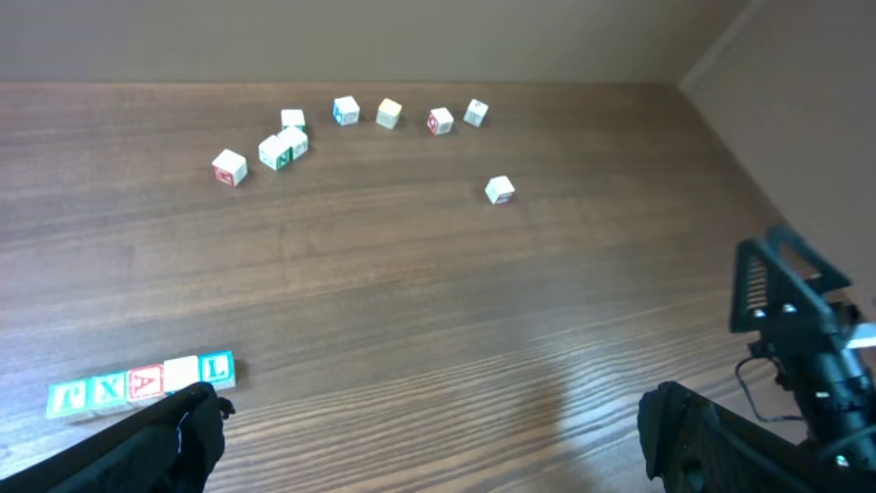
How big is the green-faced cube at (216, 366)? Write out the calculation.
Real span ≈ 3.5 cm
Edges: (215, 353), (218, 389)
Apparent span = sqrt((218 - 215)^2 + (389 - 353)^2) = 36 px
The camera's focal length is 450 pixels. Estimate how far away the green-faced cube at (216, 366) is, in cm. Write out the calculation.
Distance = focal length * real span / apparent span = 450 * 3.5 / 36 = 43.8 cm
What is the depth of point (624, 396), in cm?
57.9
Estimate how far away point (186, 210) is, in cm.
55.4
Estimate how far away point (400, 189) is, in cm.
65.8
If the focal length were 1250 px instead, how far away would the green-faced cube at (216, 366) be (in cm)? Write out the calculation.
Distance = focal length * real span / apparent span = 1250 * 3.5 / 36 = 121.5 cm
